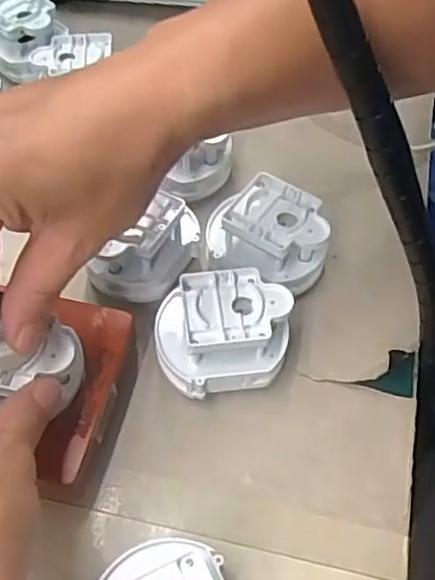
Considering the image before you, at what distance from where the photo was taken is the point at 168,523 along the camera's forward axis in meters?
0.314

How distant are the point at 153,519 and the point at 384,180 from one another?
0.631 ft

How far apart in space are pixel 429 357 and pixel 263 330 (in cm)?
10.0

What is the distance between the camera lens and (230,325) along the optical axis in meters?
0.326

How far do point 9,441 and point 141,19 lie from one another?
41.6 centimetres

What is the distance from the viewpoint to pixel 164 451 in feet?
1.102

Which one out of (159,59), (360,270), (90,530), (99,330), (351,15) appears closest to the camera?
(351,15)

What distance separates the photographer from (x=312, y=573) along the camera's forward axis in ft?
0.992

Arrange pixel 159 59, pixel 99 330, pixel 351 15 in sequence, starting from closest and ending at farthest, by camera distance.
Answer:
1. pixel 351 15
2. pixel 159 59
3. pixel 99 330

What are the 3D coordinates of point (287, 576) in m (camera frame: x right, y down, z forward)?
(0.033, 0.134, 0.301)

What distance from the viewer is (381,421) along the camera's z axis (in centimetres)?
34.8

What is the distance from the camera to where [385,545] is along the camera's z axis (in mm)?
311

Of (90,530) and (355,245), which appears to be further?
(355,245)

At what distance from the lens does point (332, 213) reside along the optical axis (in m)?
0.422

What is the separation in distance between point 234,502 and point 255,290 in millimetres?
108

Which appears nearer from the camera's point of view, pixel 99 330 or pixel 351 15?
pixel 351 15

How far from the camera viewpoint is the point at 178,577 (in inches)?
10.06

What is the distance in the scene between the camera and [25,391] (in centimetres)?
28.2

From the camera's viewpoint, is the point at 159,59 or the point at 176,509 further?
the point at 176,509

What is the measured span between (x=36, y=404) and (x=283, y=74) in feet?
0.571

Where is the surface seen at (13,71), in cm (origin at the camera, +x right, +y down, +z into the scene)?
(-15.3, -16.3, 48.1)

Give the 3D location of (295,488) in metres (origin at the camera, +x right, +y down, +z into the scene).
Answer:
(0.039, 0.101, 0.327)

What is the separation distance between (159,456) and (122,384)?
42mm
